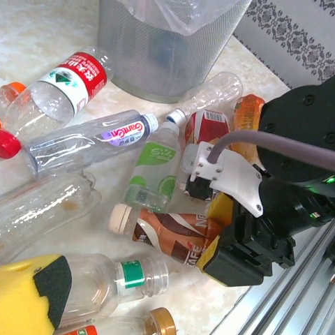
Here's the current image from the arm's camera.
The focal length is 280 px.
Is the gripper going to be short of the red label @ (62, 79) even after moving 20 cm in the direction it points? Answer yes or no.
yes

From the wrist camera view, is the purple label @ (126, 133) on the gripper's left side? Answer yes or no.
yes

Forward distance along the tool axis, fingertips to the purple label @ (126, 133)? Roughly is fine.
The axial distance from the jaws to the purple label @ (126, 133) is 28 cm.

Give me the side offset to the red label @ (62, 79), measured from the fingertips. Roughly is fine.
Centering the tool tip on the red label @ (62, 79) calls for a sideways translation of 19 cm to the left.

